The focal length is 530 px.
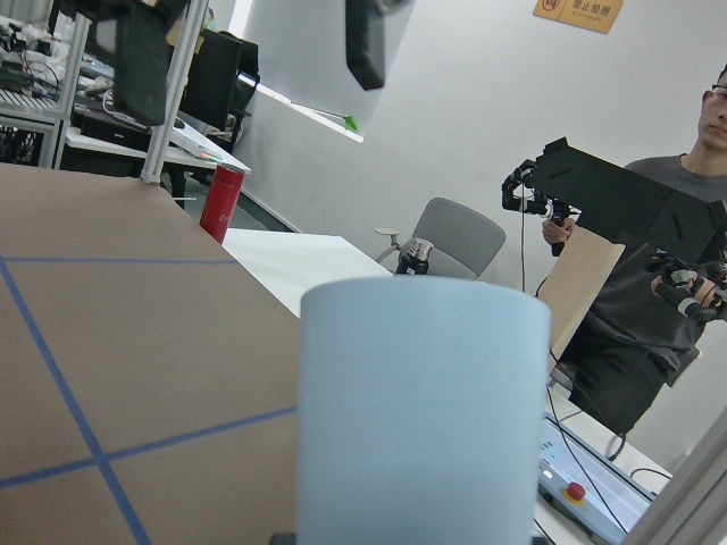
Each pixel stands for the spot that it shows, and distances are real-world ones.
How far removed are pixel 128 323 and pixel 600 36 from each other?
97.24 inches

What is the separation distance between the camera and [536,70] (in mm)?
2592

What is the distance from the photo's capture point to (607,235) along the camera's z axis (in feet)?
3.813

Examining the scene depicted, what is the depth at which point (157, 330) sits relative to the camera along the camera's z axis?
72.7cm

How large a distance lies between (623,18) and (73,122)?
2.292 m

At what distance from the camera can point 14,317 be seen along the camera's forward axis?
2.100ft

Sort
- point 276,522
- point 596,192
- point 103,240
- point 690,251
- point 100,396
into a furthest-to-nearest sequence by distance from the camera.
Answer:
1. point 596,192
2. point 690,251
3. point 103,240
4. point 100,396
5. point 276,522

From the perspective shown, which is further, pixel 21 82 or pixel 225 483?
pixel 21 82

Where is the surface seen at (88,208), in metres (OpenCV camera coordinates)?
(-0.524, -0.118, 0.994)

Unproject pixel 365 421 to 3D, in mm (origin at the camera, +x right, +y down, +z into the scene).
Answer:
(0, 31, 109)

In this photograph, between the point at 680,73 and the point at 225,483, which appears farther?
the point at 680,73

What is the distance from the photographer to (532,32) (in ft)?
8.531

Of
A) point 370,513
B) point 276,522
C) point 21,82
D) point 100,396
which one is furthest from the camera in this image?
point 21,82

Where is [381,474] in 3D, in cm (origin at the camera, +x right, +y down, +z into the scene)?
(0.3, 4.2, 10.7)

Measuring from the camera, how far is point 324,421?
0.115m

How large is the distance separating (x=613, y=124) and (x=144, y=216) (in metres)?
2.125

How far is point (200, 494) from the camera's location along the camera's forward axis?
0.511 meters

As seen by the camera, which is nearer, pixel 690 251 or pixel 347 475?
pixel 347 475

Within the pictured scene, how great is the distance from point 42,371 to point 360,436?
0.591 m

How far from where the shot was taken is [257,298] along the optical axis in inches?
36.71

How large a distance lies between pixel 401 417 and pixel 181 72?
47.78 inches

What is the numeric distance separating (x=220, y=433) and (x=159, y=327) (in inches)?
8.46

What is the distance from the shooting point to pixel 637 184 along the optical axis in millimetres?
1109
